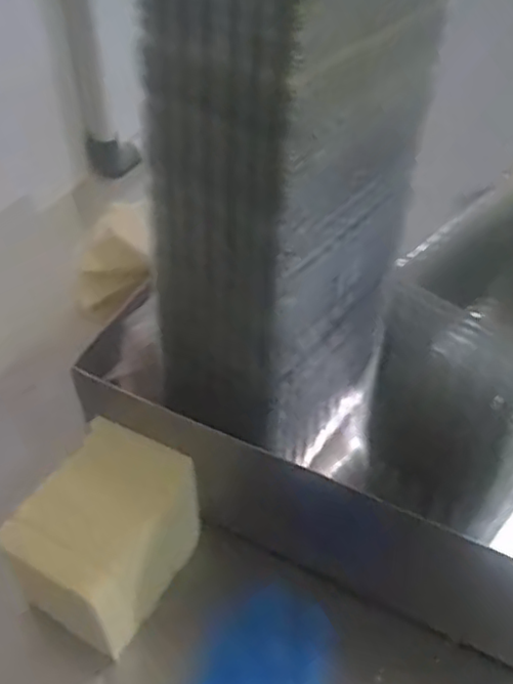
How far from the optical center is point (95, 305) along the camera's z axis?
658mm

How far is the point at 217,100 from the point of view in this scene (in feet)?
1.189

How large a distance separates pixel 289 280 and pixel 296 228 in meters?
0.038

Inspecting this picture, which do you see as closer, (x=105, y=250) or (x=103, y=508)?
(x=103, y=508)

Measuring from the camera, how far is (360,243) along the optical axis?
1.621ft

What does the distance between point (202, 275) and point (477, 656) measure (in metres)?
0.352

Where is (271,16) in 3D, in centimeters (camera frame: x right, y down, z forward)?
(0.8, -15.6, 31.6)

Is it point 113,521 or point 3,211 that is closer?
point 113,521

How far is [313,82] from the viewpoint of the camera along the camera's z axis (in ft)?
1.128

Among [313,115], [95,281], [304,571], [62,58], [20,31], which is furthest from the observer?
[62,58]

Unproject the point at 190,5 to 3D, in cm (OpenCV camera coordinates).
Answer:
(-3.3, -16.9, 32.8)

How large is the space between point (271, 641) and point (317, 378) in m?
0.197

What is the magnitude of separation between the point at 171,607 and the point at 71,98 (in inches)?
27.08

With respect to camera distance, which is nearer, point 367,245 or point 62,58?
point 367,245

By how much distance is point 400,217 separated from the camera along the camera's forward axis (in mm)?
534

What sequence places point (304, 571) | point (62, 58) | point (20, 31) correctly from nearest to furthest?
1. point (304, 571)
2. point (20, 31)
3. point (62, 58)

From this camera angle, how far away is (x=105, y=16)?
35.10 inches

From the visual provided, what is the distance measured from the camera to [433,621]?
55.2 centimetres

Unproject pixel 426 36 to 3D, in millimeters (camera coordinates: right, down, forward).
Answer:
(107, -192, 421)

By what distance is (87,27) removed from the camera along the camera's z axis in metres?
0.866

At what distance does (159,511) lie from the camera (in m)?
0.520

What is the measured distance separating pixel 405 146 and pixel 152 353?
27.8cm

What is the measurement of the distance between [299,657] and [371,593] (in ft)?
0.254
